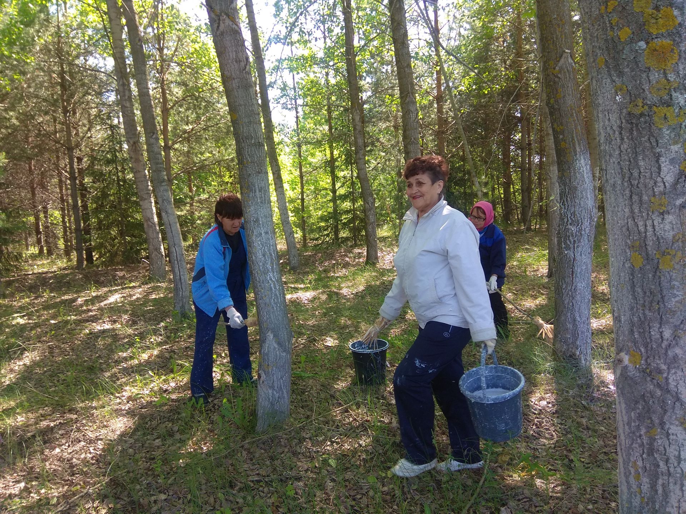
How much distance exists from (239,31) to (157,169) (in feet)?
13.6

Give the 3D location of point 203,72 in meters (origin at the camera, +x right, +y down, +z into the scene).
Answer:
(-3.62, -4.80, 10.45)

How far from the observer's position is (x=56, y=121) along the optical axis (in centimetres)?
1196

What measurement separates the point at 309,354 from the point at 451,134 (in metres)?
11.1

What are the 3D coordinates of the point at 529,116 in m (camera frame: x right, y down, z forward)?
(5.85, -4.39, 12.60)

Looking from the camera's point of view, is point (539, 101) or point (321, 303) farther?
point (321, 303)

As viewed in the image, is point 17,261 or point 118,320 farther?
point 17,261

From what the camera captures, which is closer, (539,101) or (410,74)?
(539,101)

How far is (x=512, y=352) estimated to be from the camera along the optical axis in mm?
4539

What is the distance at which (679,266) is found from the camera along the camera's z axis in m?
1.38

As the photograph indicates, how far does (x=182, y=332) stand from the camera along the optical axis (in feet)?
19.5

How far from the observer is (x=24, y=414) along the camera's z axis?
3898mm

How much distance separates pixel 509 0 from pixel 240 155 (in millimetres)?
9374

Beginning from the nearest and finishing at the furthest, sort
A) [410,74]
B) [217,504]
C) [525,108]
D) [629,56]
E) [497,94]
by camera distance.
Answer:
[629,56] < [217,504] < [410,74] < [525,108] < [497,94]

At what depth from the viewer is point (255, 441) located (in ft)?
10.5

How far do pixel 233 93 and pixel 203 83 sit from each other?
9.88 m

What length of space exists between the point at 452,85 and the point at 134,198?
10.5m

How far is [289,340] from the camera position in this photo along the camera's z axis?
3283mm

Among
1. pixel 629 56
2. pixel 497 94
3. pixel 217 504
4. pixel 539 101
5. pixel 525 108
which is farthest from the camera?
pixel 497 94

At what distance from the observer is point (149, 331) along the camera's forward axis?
19.9 ft

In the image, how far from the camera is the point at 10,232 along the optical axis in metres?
10.0

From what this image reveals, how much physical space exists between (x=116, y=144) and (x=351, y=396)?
39.4 ft

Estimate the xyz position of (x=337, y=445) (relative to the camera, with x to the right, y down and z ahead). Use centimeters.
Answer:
(-5, 149, 319)
